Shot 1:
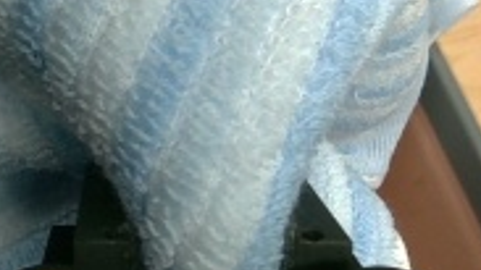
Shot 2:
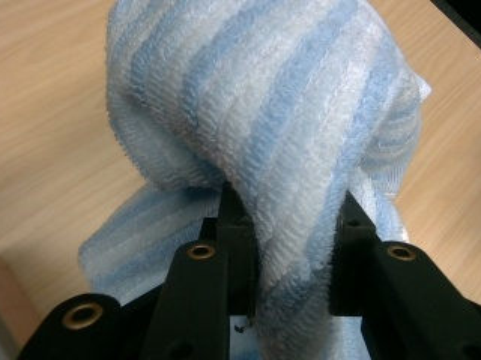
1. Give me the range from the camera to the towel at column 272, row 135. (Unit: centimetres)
8 cm
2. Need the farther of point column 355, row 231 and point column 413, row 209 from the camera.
point column 413, row 209
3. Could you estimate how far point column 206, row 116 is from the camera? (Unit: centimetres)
8 cm
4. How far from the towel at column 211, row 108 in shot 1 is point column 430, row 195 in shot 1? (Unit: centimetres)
12 cm
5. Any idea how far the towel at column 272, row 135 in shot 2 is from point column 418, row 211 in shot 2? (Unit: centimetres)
28 cm
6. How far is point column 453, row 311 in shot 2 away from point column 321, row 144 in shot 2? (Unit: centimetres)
4 cm
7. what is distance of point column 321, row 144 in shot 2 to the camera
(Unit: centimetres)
8 cm
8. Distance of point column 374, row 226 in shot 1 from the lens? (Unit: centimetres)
11 cm
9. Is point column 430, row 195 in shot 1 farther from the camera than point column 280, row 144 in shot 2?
yes
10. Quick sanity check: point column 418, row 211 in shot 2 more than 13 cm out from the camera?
yes
